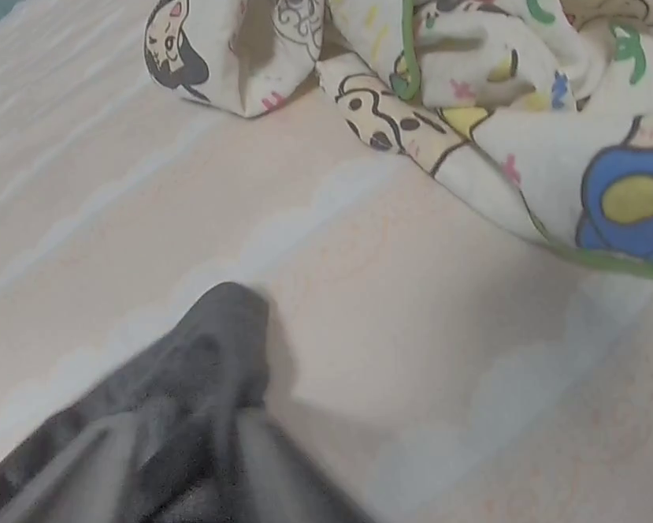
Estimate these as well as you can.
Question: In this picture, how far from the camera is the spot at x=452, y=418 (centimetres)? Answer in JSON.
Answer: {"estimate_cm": 9.8}

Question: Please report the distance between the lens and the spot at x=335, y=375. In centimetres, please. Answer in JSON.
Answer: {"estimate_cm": 10.8}

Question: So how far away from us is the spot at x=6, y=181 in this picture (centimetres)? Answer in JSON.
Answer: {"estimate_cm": 20.6}

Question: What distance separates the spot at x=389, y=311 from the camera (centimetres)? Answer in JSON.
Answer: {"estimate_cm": 11.4}

